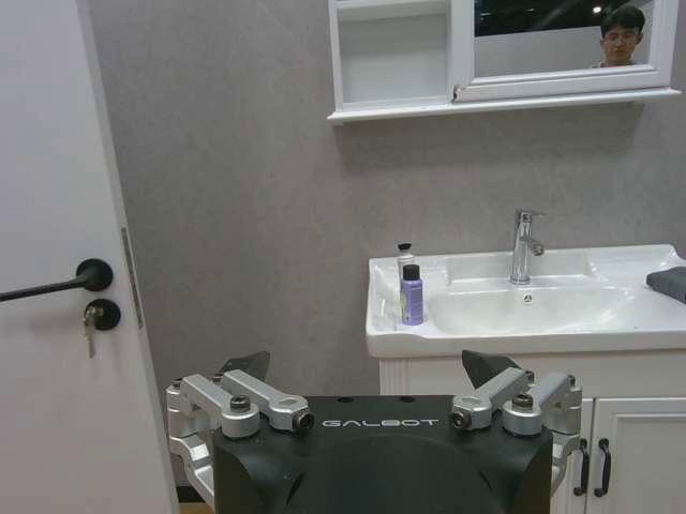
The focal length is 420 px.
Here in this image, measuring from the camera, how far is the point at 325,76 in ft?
3.59

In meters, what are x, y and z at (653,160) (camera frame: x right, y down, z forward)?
(0.801, -0.266, 1.083)

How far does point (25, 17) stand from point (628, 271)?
1.33m

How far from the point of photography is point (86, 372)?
681 mm

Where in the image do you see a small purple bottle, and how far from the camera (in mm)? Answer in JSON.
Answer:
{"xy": [413, 297], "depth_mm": 860}

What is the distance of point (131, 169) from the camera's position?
46.94 inches

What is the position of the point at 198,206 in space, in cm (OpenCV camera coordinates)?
(-41.4, -16.1, 120.0)

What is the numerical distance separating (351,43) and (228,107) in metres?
0.36

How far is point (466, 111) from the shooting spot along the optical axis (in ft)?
3.23

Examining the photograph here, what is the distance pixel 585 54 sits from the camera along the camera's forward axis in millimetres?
970

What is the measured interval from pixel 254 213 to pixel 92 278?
59.6cm

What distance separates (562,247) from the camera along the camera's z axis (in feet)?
3.77

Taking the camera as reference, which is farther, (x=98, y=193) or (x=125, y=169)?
(x=125, y=169)

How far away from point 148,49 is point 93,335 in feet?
2.71

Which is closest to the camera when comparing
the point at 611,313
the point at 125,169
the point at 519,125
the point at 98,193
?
the point at 98,193

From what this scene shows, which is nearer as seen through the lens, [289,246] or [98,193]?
[98,193]

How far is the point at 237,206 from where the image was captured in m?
1.19

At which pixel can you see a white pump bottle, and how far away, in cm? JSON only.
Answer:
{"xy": [404, 258], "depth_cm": 94.6}

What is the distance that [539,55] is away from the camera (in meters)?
0.98
